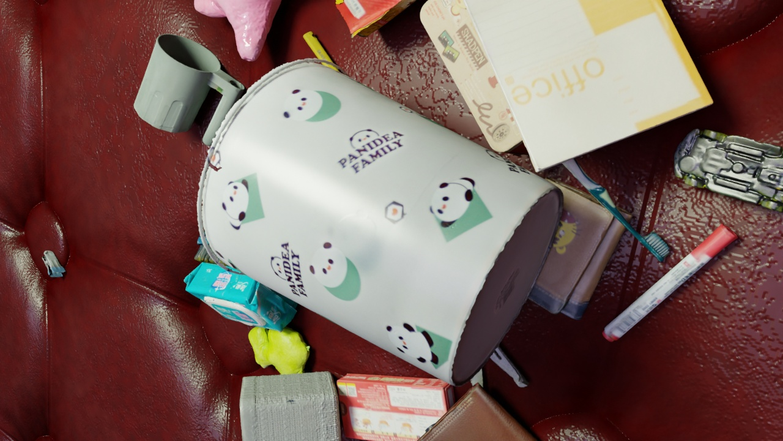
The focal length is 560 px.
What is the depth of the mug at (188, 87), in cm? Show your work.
Endpoints: (147, 63), (240, 96)
Actual size ≈ 13.2 cm
Apparent size = √((240 - 147)² + (96 - 63)²) = 99 px
Distance from the camera = focal length · actual size / apparent size = 560 · 13.2 / 99 = 74.7 cm
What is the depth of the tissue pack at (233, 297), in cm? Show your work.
Endpoints: (189, 273), (289, 323)
Actual size ≈ 14.7 cm
Apparent size = √((289 - 189)² + (323 - 273)²) = 112 px
Distance from the camera = focal length · actual size / apparent size = 560 · 14.7 / 112 = 73.5 cm
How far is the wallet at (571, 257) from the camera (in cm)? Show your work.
Endpoints: (587, 193), (566, 315)
Actual size ≈ 11.9 cm
Apparent size = √((587 - 566)² + (315 - 193)²) = 124 px
Distance from the camera = focal length · actual size / apparent size = 560 · 11.9 / 124 = 53.7 cm
